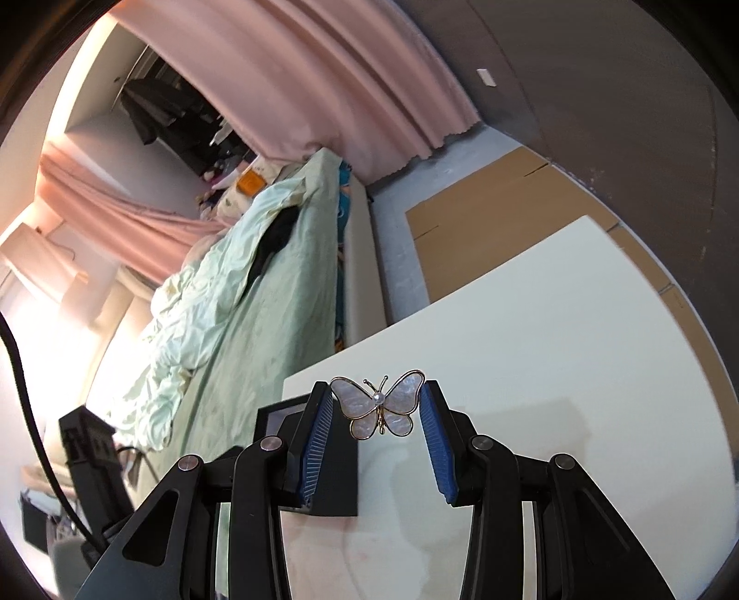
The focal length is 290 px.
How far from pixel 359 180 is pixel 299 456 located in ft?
5.308

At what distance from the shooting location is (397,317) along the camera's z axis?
37.38 inches

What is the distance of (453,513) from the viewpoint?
169mm

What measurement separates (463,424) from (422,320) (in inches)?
8.13

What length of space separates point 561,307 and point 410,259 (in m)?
0.899

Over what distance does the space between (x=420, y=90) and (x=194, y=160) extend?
164.2 cm

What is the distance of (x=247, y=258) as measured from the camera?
711 mm

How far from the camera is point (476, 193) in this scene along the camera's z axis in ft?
3.332

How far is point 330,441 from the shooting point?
23.0 centimetres

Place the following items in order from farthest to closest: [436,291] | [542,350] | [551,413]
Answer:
[436,291], [542,350], [551,413]

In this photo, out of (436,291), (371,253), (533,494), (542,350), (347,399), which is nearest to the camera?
(533,494)

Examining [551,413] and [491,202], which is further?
[491,202]

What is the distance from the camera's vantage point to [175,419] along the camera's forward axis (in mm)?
680

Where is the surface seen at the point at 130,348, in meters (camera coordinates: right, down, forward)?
(-1.832, 0.233, 1.558)

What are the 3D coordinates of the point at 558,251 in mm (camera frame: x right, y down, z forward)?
(169, -61, 217)

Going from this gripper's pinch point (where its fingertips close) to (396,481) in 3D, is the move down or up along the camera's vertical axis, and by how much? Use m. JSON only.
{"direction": "down", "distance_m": 0.102}

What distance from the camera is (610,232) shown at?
0.563 metres

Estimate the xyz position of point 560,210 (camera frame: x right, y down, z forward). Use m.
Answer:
(0.592, -0.341, 0.713)

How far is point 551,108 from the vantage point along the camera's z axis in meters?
0.547

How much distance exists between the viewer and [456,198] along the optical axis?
1.080m

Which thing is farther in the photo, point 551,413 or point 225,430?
point 225,430

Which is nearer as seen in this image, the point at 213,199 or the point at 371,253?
the point at 371,253

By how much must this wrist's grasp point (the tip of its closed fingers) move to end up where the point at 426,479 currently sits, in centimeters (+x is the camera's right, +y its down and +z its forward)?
(4.1, 9.3, 7.0)

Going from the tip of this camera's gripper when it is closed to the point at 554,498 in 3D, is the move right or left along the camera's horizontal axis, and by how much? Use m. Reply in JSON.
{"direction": "right", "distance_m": 0.045}

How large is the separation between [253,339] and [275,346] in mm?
104

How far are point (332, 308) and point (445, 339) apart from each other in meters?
0.383

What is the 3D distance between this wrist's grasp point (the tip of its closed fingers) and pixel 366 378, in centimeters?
17.0
